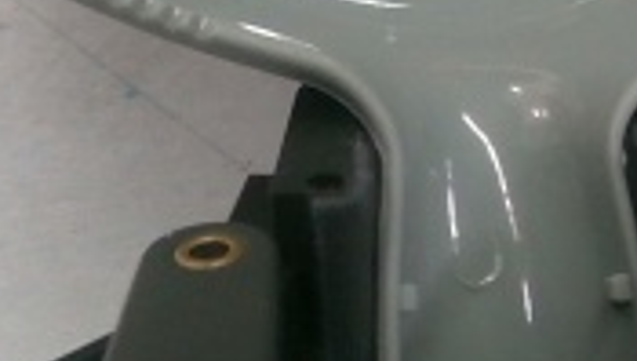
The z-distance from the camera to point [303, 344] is 83 millimeters.
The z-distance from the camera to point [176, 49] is 180 millimeters.
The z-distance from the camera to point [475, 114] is 96 millimeters.
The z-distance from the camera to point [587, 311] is 84 millimeters.
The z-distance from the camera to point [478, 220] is 90 millimeters.
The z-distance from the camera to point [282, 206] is 81 millimeters.
